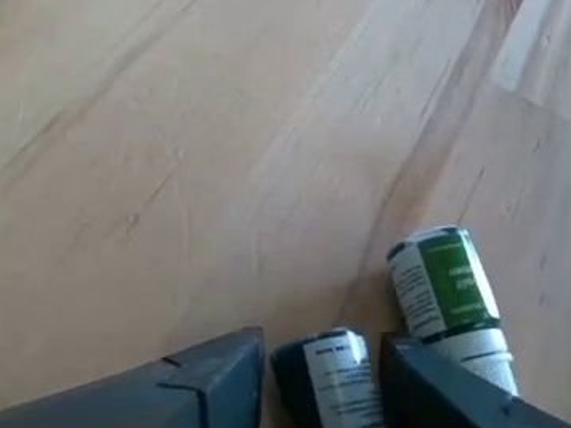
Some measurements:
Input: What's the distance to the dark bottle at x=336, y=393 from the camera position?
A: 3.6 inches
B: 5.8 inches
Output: A
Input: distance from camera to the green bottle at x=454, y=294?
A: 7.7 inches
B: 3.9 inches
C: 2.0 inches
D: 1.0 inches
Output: B
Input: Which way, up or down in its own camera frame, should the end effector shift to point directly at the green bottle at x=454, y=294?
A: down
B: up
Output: B
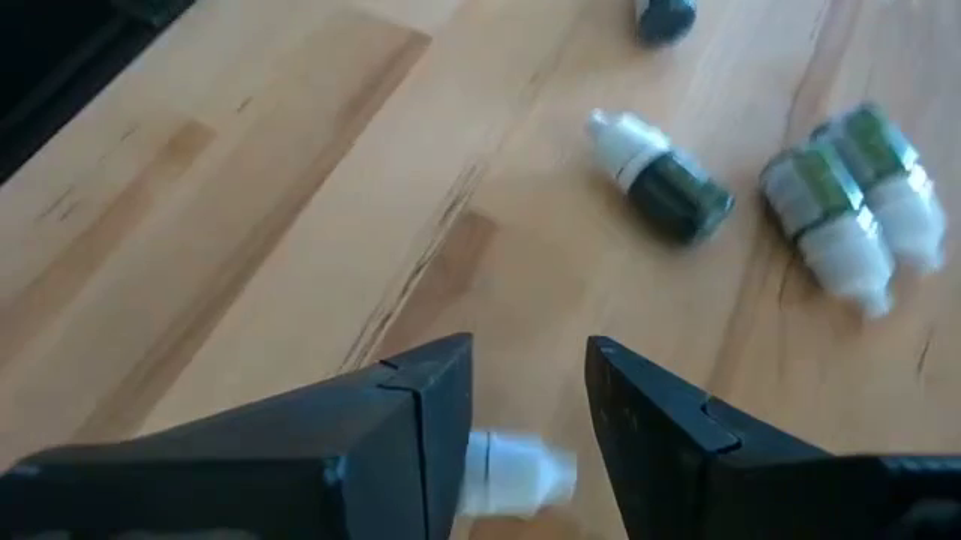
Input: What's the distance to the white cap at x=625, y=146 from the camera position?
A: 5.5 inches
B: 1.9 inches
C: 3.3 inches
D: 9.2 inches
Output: A
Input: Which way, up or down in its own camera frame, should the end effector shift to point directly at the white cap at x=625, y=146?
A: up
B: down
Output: A
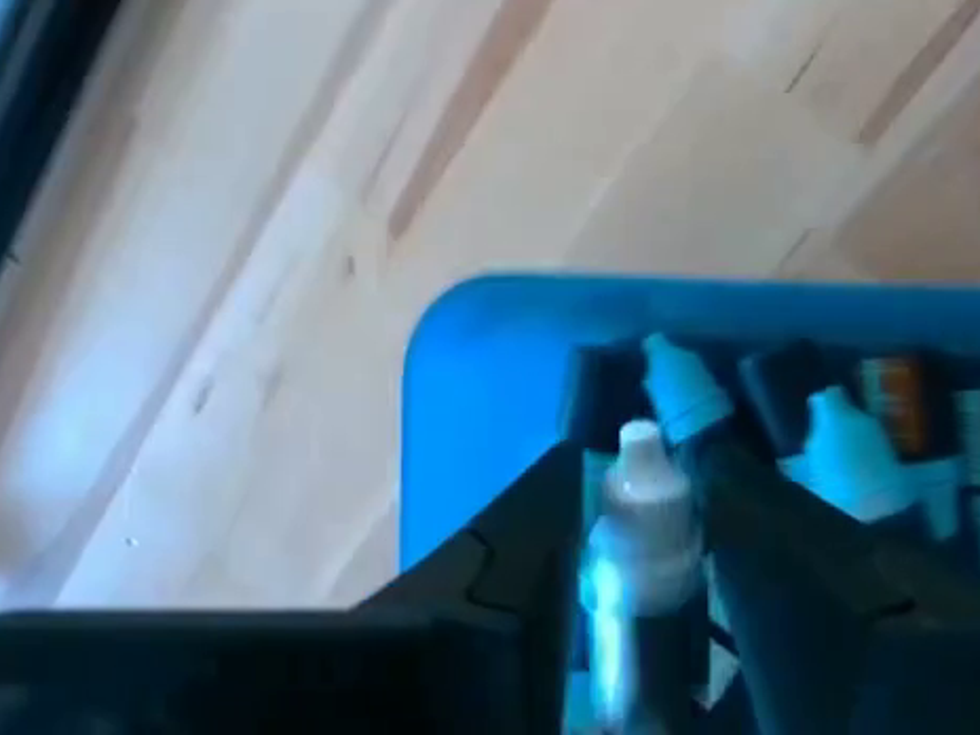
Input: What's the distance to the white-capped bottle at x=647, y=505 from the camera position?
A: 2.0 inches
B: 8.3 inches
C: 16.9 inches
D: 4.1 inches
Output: D
